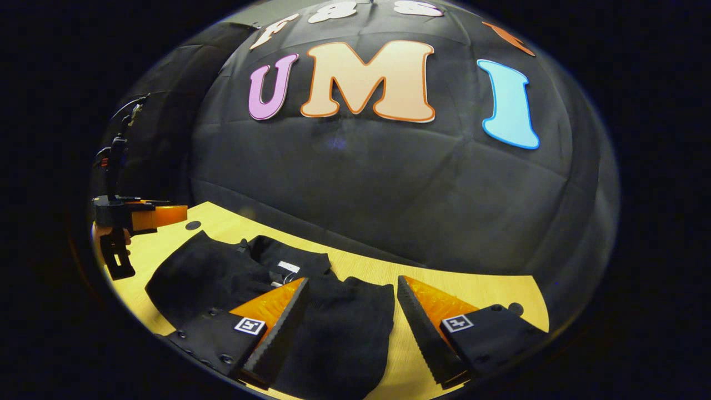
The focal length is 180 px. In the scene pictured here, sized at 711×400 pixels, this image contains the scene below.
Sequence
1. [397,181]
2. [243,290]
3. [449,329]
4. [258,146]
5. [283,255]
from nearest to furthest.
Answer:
[449,329], [243,290], [283,255], [397,181], [258,146]

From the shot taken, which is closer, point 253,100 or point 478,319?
point 478,319

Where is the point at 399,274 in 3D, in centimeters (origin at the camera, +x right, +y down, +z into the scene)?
(9.0, 12.3, 32.5)

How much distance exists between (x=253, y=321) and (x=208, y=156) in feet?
3.134

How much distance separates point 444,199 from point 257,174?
597 mm

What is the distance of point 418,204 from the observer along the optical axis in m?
0.418

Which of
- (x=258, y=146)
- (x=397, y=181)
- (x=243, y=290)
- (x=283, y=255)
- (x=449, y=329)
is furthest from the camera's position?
(x=258, y=146)

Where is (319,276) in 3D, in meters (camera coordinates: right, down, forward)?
(-0.052, 0.106, 0.275)

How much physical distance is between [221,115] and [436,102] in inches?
33.25

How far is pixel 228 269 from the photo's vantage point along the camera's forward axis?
23.5 centimetres

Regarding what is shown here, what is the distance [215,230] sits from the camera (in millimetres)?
359

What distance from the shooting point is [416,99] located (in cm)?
32.5

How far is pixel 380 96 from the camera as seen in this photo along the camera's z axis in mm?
351

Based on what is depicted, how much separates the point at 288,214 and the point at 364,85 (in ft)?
1.642

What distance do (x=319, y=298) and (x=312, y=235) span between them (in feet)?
1.188

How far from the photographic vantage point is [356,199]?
1.563 ft

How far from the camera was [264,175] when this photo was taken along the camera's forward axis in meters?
0.567

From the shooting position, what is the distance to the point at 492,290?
0.268 m

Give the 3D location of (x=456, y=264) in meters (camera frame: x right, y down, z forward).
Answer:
(0.284, 0.145, 0.425)

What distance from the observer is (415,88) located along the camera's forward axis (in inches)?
12.29

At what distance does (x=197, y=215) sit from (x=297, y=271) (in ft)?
1.324

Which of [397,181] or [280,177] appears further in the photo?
[280,177]

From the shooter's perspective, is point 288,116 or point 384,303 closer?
point 384,303
